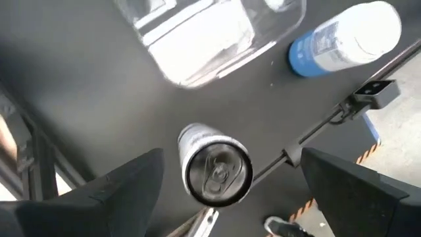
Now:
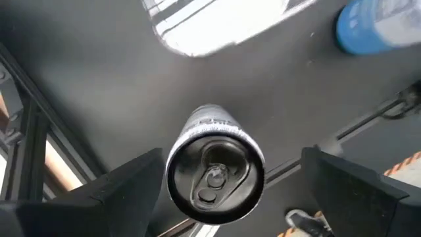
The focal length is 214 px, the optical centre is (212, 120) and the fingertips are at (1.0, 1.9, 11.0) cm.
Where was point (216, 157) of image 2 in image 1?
[219, 159]
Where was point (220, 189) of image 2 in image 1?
[223, 182]
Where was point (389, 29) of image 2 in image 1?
[323, 61]
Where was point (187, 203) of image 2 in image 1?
[200, 195]
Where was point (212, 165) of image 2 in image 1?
[216, 165]
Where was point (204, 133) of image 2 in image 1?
[210, 143]
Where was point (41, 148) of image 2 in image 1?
[51, 172]
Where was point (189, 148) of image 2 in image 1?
[201, 155]
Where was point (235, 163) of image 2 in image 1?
[233, 163]
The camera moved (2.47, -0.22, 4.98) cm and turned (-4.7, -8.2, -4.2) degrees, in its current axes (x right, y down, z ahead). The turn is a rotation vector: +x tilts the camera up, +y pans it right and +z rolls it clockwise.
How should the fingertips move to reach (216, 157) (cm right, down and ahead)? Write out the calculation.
In image 1: (219, 159)
Lens distortion: small
Corrected for the turn = (219, 159) rotated by (4.7, 8.2, 4.2) degrees = (247, 143)
Shift in x = 247 - 216 = 31 px
Pixels from centre = 247 - 212 = 35 px
Depth = (focal length * move right - pixels from centre * move ahead) / shift = (214 * 2.47 - 35 * 4.98) / 31 = (528.58 - 174.3) / 31 = 354.28 / 31 = 11.4 cm
Right of the camera = (x - centre x) * depth / focal length = (216 - 212) * 11.4 / 214 = 0.2 cm
Down from the camera = (y - centre y) * depth / focal length = (157 - 120) * 11.4 / 214 = 2.0 cm
Offset = (right, down, depth) - fingertips = (0.2, 2.0, 11.4) - (1.0, 1.9, 11.0) = (-0.8, 0.1, 0.4) cm
If I closed now, would that point be between the fingertips? yes
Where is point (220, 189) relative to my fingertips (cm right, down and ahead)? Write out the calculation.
In image 1: (223, 182)
Lens distortion: small
Corrected for the turn = (223, 182) rotated by (4.7, 8.2, 4.2) degrees = (250, 166)
Shift in x = 250 - 220 = 30 px
Pixels from centre = 250 - 212 = 38 px
Depth = (focal length * move right - pixels from centre * move ahead) / shift = (214 * 2.47 - 38 * 4.98) / 30 = (528.58 - 189.24) / 30 = 339.34 / 30 = 11.3 cm
Right of the camera = (x - centre x) * depth / focal length = (220 - 212) * 11.3 / 214 = 0.4 cm
Down from the camera = (y - centre y) * depth / focal length = (189 - 120) * 11.3 / 214 = 3.6 cm
Offset = (right, down, depth) - fingertips = (0.4, 3.6, 11.3) - (1.0, 1.9, 11.0) = (-0.6, 1.7, 0.3) cm
If I closed now, would that point be between the fingertips? maybe
